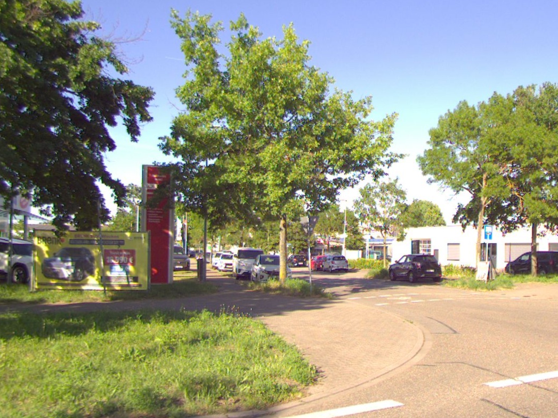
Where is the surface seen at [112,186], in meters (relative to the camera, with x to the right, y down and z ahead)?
(-4.95, -0.64, 16.30)

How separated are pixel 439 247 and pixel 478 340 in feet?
175

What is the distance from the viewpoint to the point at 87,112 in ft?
53.5

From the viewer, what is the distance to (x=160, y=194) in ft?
72.5

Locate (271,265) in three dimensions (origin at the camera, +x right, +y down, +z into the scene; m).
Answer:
(-0.32, 2.55, 24.68)

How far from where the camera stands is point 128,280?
1656 cm

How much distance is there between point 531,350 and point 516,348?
23 centimetres

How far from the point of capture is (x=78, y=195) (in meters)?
16.9

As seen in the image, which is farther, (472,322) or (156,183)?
(156,183)

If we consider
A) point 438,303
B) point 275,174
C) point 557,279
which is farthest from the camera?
point 557,279

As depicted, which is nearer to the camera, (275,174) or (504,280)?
(275,174)

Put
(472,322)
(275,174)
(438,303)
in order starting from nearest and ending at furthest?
1. (472,322)
2. (438,303)
3. (275,174)

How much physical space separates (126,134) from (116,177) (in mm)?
1863

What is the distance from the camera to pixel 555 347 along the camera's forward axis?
26.6 feet

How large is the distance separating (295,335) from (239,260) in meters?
21.5

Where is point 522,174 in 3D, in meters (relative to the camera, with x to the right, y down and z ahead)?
(10.97, -1.49, 22.93)

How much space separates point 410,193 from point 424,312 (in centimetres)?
2277

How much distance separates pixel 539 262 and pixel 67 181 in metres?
30.2

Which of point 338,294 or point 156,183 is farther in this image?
point 156,183

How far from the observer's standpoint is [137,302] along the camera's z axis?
45.9 feet

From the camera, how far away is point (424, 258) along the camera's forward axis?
96.0 feet

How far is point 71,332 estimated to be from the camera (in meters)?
9.11

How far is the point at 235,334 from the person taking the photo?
8471mm
